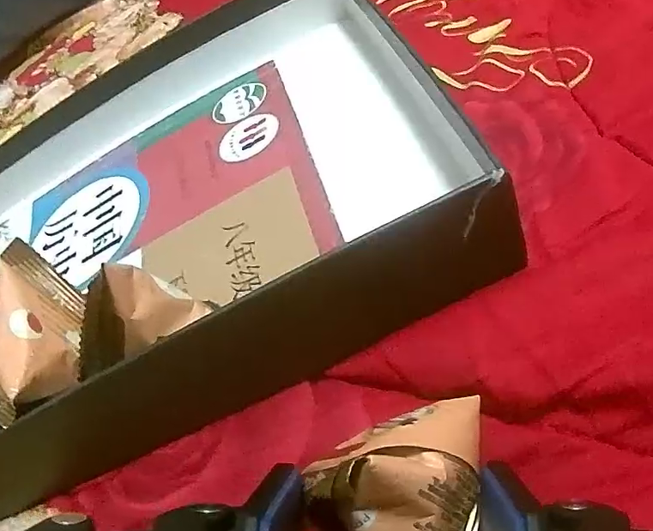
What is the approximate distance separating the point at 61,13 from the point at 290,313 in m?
0.540

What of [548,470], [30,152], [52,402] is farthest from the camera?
[30,152]

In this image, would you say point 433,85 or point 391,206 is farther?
point 391,206

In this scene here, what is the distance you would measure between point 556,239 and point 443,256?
0.138 ft

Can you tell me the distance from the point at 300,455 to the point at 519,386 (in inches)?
2.63

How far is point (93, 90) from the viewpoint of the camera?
33.8 cm

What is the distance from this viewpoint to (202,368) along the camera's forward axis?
183mm

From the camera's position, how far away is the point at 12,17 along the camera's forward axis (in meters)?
0.532

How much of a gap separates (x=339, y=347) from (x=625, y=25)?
7.62 inches

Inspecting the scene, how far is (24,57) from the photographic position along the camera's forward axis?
0.572 m

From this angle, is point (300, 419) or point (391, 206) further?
point (391, 206)

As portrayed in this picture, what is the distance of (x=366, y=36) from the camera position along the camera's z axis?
0.982 ft

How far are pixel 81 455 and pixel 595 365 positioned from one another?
6.43 inches

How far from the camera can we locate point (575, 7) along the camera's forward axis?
0.272 metres

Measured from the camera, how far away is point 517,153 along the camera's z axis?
0.738 feet

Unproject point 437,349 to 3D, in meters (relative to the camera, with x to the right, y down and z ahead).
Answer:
(0.032, 0.024, 0.182)

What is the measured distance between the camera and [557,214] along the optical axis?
7.83 inches

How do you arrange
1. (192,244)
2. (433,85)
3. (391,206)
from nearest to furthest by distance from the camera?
(433,85)
(391,206)
(192,244)

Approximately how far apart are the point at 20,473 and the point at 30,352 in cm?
4.3

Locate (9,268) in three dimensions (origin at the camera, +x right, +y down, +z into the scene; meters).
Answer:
(-0.116, -0.001, 0.214)

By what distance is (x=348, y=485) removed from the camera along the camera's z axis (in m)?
0.132

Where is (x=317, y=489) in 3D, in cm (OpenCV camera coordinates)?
(-0.3, 5.0, 13.8)

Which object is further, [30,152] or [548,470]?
[30,152]
